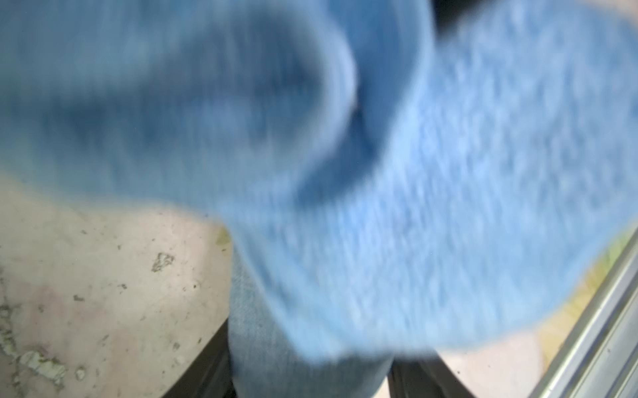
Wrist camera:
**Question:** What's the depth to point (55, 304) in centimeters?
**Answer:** 8.9 cm

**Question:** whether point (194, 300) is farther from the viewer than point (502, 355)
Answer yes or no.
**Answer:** No

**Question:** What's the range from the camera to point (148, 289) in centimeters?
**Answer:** 9.5 cm

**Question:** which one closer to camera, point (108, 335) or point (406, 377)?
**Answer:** Point (406, 377)

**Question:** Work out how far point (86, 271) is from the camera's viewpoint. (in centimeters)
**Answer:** 9.1 cm

